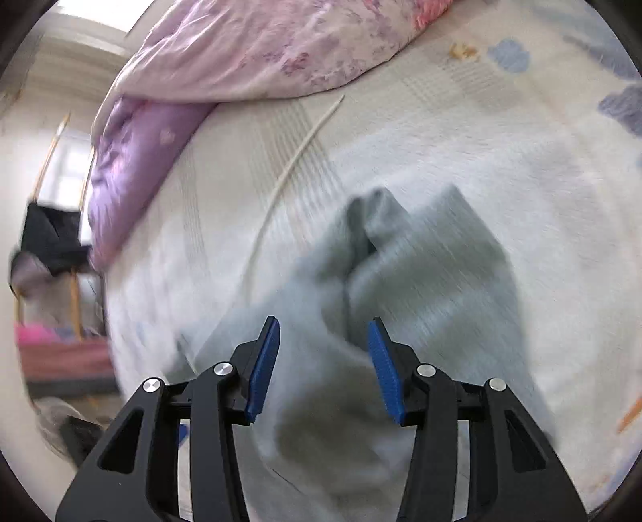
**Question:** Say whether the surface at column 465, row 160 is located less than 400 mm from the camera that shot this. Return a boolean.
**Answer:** True

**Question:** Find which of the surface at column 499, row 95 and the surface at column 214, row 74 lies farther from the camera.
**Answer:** The surface at column 214, row 74.

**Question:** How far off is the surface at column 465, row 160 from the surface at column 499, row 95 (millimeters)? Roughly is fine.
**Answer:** 97 mm.

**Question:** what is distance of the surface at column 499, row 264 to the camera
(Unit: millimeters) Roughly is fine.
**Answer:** 161 mm.

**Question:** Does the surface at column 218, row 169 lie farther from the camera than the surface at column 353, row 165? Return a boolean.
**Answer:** True

